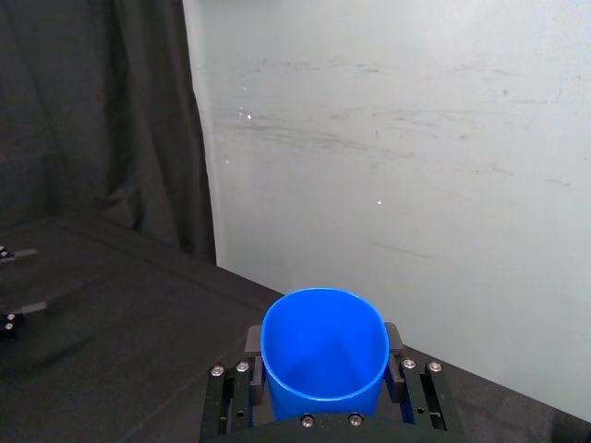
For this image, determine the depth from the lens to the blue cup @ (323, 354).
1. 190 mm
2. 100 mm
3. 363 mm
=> 1
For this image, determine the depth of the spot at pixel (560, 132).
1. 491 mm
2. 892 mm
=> 1
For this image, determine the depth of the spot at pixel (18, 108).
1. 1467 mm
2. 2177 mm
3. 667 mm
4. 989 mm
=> 3
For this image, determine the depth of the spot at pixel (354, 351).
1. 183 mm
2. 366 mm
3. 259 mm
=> 1
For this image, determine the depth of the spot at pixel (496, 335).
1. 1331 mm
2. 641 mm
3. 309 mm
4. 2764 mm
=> 2
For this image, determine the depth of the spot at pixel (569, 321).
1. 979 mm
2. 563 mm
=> 2
